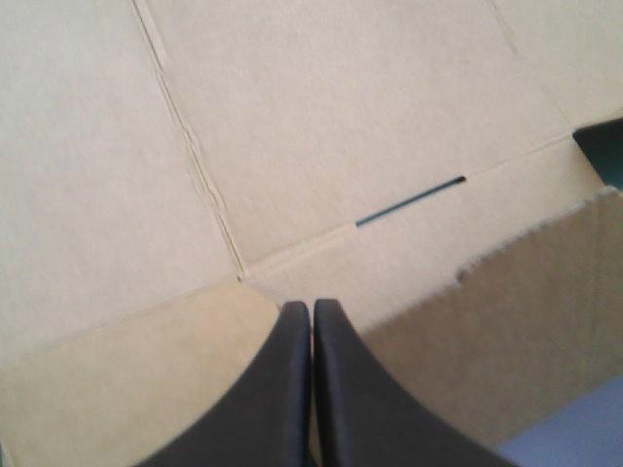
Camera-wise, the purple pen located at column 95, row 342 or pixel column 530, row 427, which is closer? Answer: Not in view
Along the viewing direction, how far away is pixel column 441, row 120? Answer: 253 mm
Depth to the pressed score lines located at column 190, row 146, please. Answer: 246 mm
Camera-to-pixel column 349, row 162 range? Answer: 244 mm
